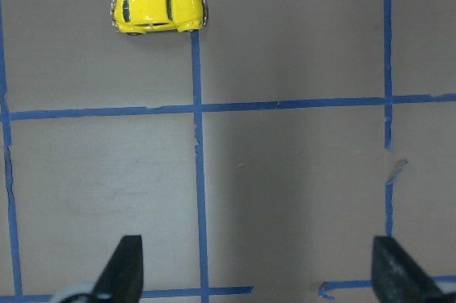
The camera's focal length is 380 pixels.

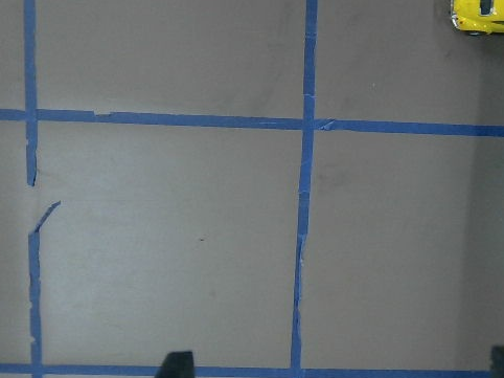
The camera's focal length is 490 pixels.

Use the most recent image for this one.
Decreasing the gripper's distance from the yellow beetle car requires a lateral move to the right.
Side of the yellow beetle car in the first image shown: left.
